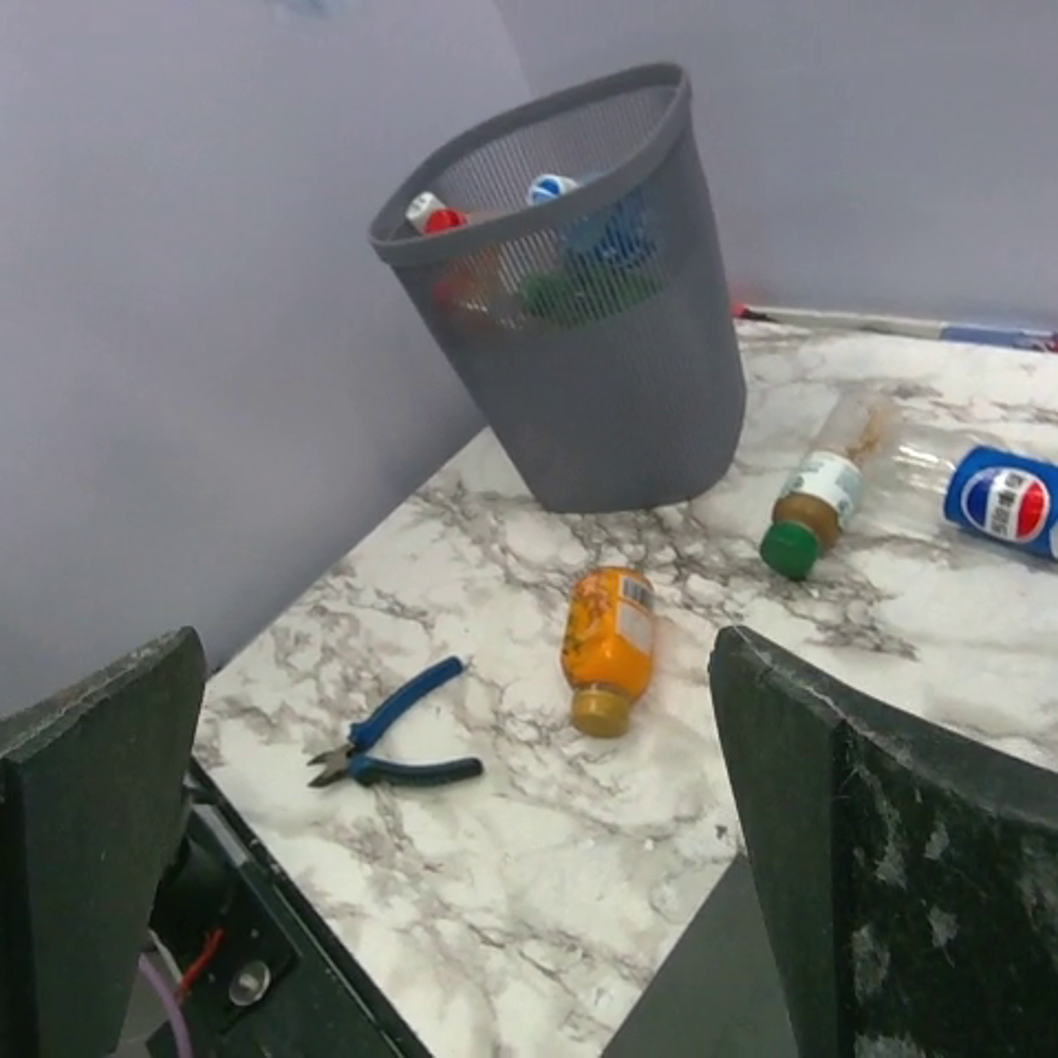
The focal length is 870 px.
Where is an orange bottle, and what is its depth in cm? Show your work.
Pixel: (609, 633)
Opposite edges: (608, 567), (608, 737)
Apparent span = 737 - 567 = 170 px
Physical span ≈ 12.2 cm
Depth = focal length · physical span / apparent span = 870 · 12.2 / 170 = 62.4 cm
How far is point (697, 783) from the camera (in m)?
0.557
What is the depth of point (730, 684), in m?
0.136
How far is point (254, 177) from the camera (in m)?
0.803
